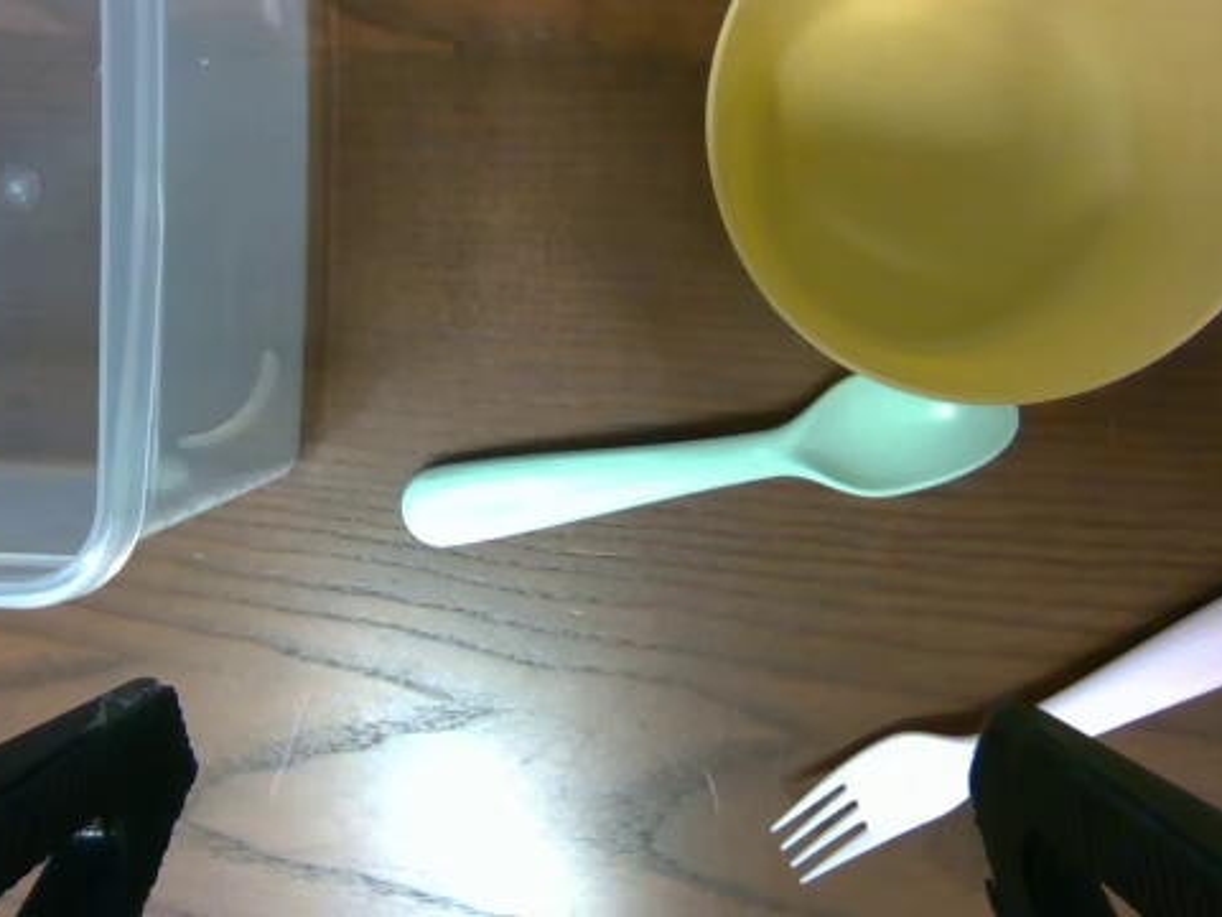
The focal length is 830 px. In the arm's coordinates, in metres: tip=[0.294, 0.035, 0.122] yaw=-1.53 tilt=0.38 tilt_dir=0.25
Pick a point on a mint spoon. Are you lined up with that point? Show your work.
Mint spoon: pixel (701, 472)
Spot straight below the gripper: (612, 555)
Gap right in the picture ≈ 0.023 m
Gap up in the picture ≈ 0.024 m
Picture right, in the arm's axes = (cos(yaw), sin(yaw)) = (cos(-1.53), sin(-1.53)) = (0.041, -0.999)
Picture up, in the arm's axes = (-sin(yaw), cos(yaw)) = (0.999, 0.041)
Move = gap right · picture right + gap up · picture up = 0.023 · (0.041, -0.999) + 0.024 · (0.999, 0.041) = (0.025, -0.022) m
New position = tip + move = (0.294, 0.035) + (0.025, -0.022) = (0.319, 0.013) m
Length of the move = √(0.025² + (-0.022)²) = 0.033 m
Lined up (within 0.02 m)? 0.033 ≥ 0.02, so no
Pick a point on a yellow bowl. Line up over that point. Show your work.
Yellow bowl: pixel (1009, 177)
Spot straight below the gripper: (612, 555)
Gap right in the picture ≈ 0.100 m
Gap up in the picture ≈ 0.099 m
Picture right, in the arm's axes = (cos(yaw), sin(yaw)) = (cos(-1.53), sin(-1.53)) = (0.041, -0.999)
Picture up, in the arm's axes = (-sin(yaw), cos(yaw)) = (0.999, 0.041)
Move = gap right · picture right + gap up · picture up = 0.100 · (0.041, -0.999) + 0.099 · (0.999, 0.041) = (0.103, -0.096) m
New position = tip + move = (0.294, 0.035) + (0.103, -0.096) = (0.397, -0.061) m
Length of the move = √(0.103² + (-0.096)²) = 0.141 m
Lined up before moving (within 0.02 m)? 0.141 ≥ 0.02, so no
